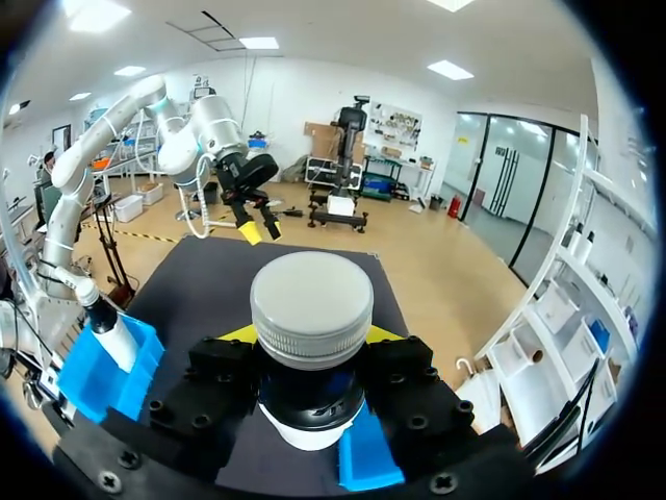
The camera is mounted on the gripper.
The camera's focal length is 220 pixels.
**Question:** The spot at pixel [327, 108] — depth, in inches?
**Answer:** approx. 138.4 inches

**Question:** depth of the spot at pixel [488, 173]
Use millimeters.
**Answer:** approx. 2904 millimeters

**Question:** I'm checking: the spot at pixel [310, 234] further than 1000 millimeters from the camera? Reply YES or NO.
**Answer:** YES

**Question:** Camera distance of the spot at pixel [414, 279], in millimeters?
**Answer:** approx. 1978 millimeters

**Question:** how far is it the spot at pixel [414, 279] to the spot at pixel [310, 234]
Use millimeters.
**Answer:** approx. 1182 millimeters

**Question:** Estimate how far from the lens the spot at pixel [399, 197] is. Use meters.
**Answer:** approx. 4.014 meters

